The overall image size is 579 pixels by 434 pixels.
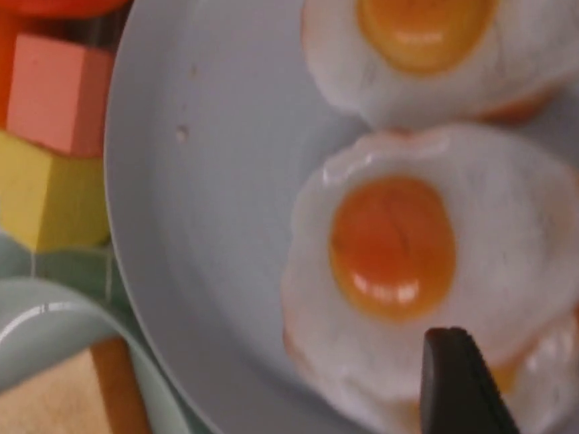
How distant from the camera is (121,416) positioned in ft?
0.76

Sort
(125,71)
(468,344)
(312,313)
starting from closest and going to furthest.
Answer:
(468,344)
(312,313)
(125,71)

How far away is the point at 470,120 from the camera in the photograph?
0.16 metres

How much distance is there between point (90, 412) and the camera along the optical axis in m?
0.23

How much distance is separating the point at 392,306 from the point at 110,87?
0.13m

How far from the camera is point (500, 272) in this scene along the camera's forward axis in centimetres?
14.7

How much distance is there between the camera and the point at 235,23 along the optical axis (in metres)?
0.21

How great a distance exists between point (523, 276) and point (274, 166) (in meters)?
0.09

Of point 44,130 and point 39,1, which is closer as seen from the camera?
point 39,1

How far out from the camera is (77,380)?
0.23m

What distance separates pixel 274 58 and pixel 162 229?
74 millimetres

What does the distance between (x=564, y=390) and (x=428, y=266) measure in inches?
1.77

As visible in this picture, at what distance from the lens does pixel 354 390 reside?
174 millimetres

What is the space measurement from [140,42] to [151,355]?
111 mm

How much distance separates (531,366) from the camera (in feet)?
0.51

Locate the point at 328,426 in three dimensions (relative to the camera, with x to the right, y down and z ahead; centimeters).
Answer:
(1.2, 6.6, 19.1)

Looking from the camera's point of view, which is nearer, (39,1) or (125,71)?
(39,1)

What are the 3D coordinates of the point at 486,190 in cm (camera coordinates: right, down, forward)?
(4.9, -0.7, 15.0)

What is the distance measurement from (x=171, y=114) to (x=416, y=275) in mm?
115

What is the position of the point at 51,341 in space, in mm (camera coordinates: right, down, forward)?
(-102, 54, 263)

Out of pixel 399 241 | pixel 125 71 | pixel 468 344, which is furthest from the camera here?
pixel 125 71

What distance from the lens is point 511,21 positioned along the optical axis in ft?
0.52

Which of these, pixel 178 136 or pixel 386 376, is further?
pixel 178 136
